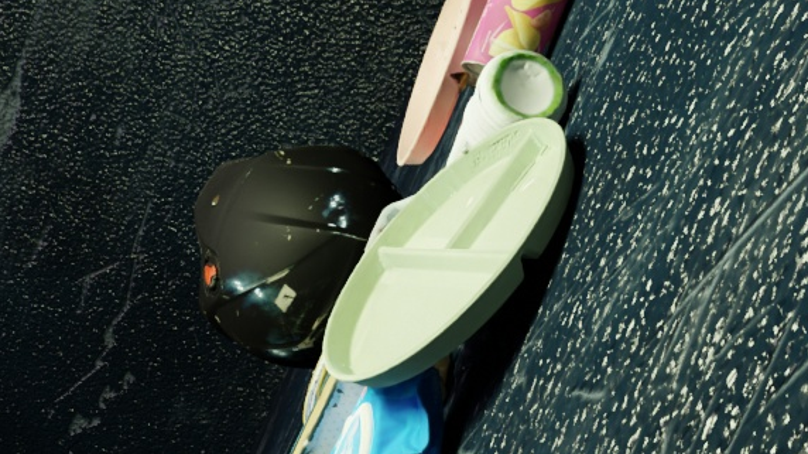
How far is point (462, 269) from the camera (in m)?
0.880
